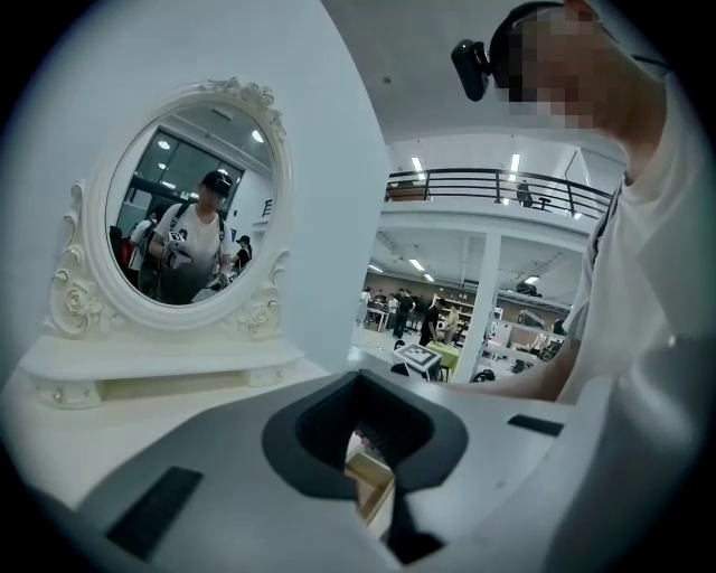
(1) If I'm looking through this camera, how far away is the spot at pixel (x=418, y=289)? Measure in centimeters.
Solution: About 478.6 cm from the camera.
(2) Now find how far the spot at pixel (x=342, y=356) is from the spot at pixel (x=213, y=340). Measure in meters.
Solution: Estimated: 0.733 m.
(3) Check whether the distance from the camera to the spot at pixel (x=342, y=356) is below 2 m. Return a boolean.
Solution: true
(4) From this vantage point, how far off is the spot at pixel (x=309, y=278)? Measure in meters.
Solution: 0.654 m from the camera.
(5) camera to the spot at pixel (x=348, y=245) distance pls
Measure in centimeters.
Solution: I'd say 82.4 cm.
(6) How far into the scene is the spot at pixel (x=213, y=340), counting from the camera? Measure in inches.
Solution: About 15.1 in.
